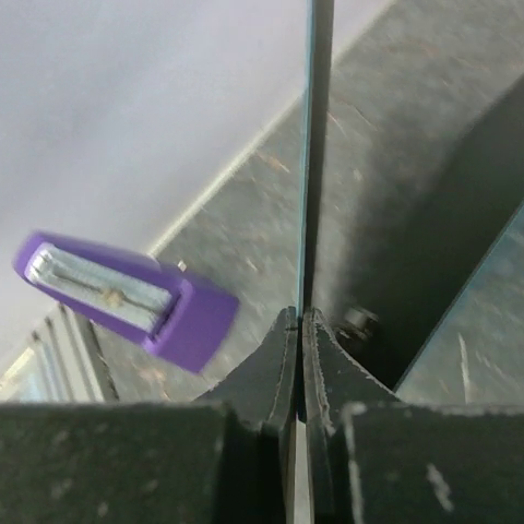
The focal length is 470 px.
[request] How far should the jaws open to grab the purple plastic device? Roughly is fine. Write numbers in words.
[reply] three inches
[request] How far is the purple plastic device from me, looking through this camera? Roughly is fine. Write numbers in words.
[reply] eighteen inches
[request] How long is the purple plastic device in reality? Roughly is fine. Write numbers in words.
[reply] eight inches
